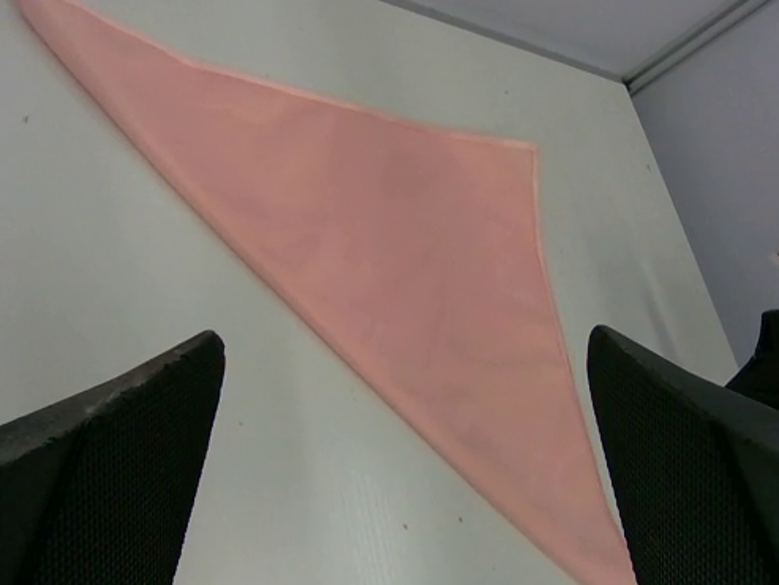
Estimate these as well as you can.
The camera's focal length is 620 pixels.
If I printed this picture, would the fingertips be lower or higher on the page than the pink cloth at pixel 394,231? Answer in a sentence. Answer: In the picture, the fingertips appear lower than the pink cloth at pixel 394,231.
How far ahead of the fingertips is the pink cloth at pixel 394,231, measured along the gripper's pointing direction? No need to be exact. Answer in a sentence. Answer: In the pointing direction, the distance still to close between the jaws and the pink cloth at pixel 394,231 is 11 in.
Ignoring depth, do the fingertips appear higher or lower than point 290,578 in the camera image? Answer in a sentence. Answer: In the camera image, the fingertips appear higher than point 290,578.
